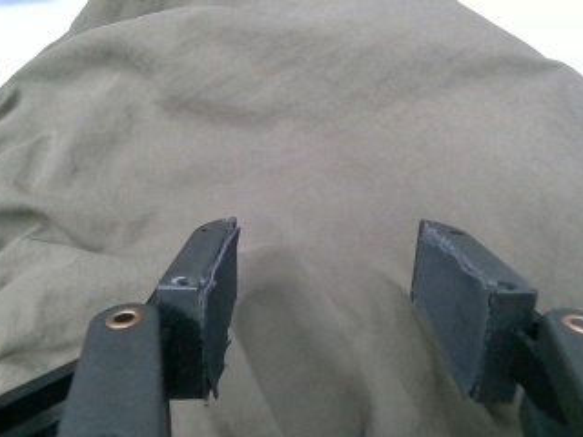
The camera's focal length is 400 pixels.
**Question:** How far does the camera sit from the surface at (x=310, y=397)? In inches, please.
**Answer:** 3.8 in

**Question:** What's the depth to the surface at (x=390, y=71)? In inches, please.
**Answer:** 7.1 in

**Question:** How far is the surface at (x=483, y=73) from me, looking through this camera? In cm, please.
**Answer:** 17.7 cm

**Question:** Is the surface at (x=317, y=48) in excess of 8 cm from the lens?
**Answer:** yes

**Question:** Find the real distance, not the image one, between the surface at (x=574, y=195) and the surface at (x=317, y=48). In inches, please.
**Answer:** 4.9 in

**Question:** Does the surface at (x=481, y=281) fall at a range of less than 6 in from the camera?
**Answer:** yes

